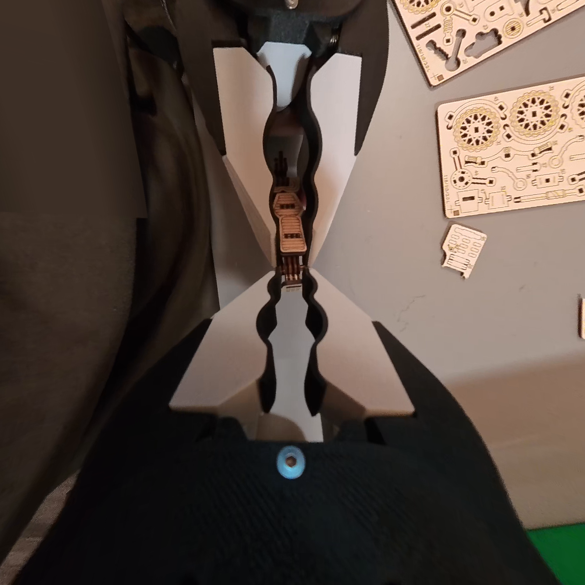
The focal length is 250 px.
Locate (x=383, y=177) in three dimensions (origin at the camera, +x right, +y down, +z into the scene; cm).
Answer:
(7.7, -9.7, 20.8)

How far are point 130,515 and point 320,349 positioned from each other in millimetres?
57

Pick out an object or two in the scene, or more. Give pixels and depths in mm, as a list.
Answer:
- model (291,234): 141 mm

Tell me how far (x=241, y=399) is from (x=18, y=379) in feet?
0.370

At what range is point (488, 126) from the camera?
0.194 metres

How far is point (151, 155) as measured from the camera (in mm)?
196

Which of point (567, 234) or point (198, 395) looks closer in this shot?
point (198, 395)

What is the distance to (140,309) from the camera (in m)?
0.192

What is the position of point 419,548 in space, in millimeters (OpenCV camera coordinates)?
(21, 41, 40)

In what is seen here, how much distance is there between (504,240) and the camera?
19.9 centimetres

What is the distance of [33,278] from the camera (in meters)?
0.111

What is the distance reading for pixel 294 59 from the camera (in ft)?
0.413

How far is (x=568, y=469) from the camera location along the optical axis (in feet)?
0.661

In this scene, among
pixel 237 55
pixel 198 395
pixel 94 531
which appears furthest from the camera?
pixel 237 55

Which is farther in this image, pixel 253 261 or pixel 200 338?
pixel 253 261

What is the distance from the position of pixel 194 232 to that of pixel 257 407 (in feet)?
0.597

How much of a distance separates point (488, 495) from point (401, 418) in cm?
1.9

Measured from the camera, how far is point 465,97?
0.197 metres
